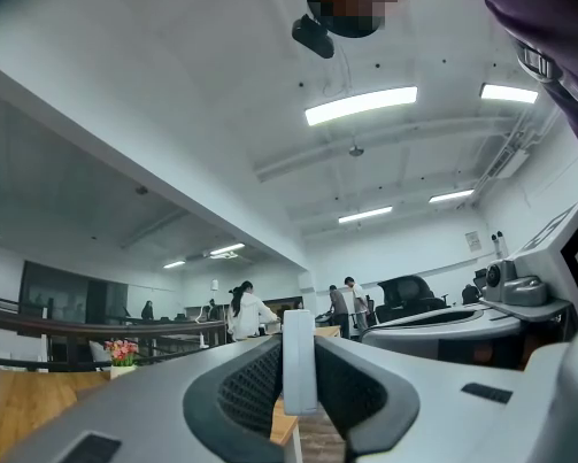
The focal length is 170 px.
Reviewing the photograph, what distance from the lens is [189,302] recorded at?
5.659 m

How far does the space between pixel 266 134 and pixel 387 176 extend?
2.771 metres

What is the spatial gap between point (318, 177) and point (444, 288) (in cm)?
454.3

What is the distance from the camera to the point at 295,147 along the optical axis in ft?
9.713

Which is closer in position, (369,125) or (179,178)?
(179,178)

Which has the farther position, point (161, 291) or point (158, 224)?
point (161, 291)

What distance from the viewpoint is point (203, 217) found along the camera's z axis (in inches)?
77.25

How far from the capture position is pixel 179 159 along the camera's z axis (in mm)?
1574

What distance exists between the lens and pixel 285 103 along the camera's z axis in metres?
2.240

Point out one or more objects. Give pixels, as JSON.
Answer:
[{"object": "remote", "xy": [299, 360]}]

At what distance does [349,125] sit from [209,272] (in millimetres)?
6042

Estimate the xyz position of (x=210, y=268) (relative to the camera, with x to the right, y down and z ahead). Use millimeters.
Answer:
(-2868, 1297, 5974)

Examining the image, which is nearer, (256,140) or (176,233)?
(256,140)

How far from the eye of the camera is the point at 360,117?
2432 mm

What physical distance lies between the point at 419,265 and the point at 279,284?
13.708ft

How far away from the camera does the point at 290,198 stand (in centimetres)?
399.2

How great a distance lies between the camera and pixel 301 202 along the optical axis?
165.35 inches

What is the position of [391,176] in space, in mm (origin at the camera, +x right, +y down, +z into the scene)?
(2315, -1317, 3578)
